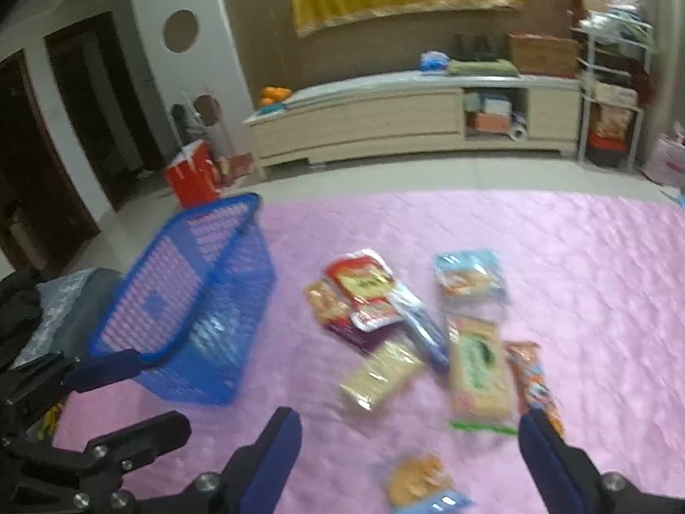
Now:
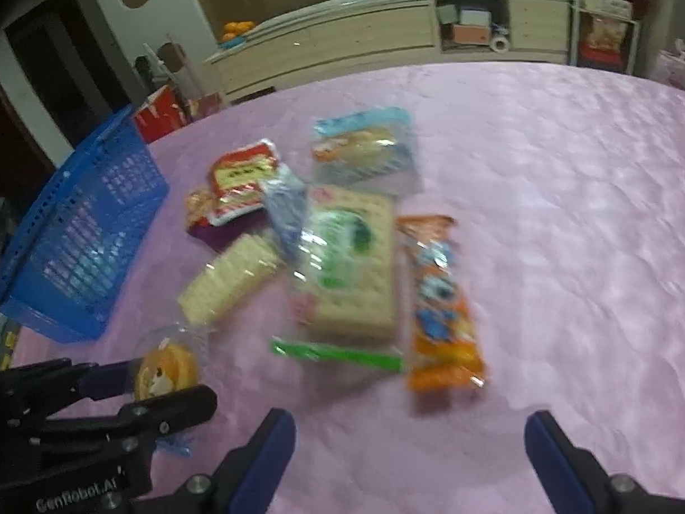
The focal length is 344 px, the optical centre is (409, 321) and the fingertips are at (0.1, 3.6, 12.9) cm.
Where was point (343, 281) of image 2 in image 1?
[483, 385]
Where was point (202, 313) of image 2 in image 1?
[371, 400]
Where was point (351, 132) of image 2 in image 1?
[464, 271]
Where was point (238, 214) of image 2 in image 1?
[383, 324]
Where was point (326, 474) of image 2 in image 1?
[478, 498]
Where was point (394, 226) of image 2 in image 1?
[502, 347]
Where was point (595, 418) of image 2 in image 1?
[617, 455]
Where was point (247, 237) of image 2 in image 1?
[393, 343]
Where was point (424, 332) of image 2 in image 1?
[534, 415]
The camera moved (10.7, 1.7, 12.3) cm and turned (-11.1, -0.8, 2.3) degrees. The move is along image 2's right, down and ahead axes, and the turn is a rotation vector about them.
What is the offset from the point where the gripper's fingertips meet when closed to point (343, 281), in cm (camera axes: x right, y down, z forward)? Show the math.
Same point in image 1: (483, 385)
Lens distortion: small
Corrected for the turn = (483, 385) rotated by (11.1, 0.8, -2.3) degrees = (488, 315)
Disparity in x = 488 - 343 = 145 px
Pixels from centre = 488 - 409 = 79 px
Depth = (focal length · move right - pixels from centre · move ahead) / disparity = (344 · 10.7 - 79 · 12.3) / 145 = (3680.8 - 971.7) / 145 = 2709.1 / 145 = 18.7 cm
Right of the camera = (x - centre x) · depth / focal length = (343 - 409) · 18.7 / 344 = -3.6 cm
Down from the camera = (y - centre y) · depth / focal length = (281 - 321) · 18.7 / 344 = -2.2 cm
From the fingertips = (right, down, depth) - fingertips = (-3.6, -2.2, 18.7) - (0.1, 3.6, 12.9) = (-3.7, -5.8, 5.8) cm
Would the fingertips close on that exact spot? no
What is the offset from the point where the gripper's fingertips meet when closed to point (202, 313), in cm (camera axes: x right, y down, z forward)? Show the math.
Same point in image 1: (371, 400)
Lens distortion: too large to triangulate
Estimated depth ≈ 19.7 cm
Right of the camera ≈ -13.6 cm
Down from the camera ≈ -0.5 cm
From the fingertips = (right, down, depth) - fingertips = (-13.6, -0.5, 19.7) - (0.1, 3.6, 12.9) = (-13.7, -4.1, 6.8) cm
Would the fingertips close on that exact spot? no
